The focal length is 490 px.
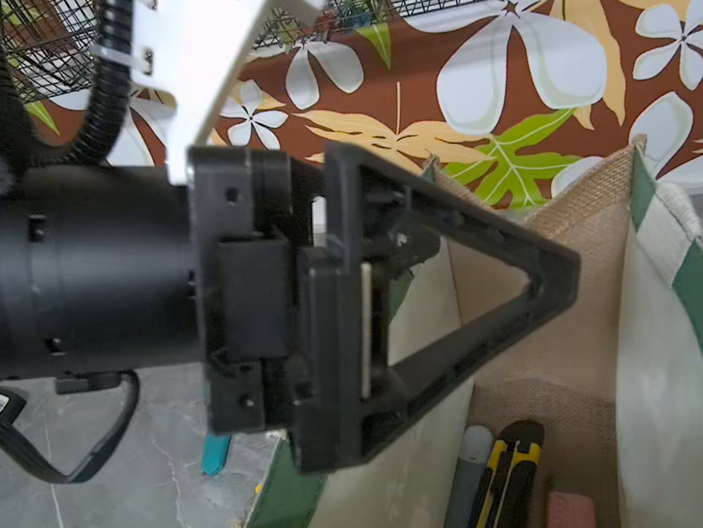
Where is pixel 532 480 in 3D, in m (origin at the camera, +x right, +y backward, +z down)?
(0.141, -0.360, 0.157)

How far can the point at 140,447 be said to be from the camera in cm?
53.4

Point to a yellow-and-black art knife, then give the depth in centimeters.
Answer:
(505, 516), 34.2 centimeters

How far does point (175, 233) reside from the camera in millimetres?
132

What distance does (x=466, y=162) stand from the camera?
2.115 feet

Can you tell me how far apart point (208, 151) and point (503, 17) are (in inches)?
20.03

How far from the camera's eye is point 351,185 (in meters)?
0.10

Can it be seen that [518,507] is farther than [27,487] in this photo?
No

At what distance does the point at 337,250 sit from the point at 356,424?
0.04 metres

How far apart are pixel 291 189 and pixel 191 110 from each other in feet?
0.12

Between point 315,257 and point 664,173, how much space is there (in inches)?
25.03

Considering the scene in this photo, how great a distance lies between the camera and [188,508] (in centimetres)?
46.4

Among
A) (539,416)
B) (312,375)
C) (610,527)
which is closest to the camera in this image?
(312,375)

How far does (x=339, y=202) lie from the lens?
0.10 m

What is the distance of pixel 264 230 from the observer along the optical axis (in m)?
0.12

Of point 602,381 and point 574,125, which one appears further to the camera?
point 574,125

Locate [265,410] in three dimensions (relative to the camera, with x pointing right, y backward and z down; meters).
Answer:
(-0.021, -0.120, 0.034)

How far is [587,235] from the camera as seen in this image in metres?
0.29
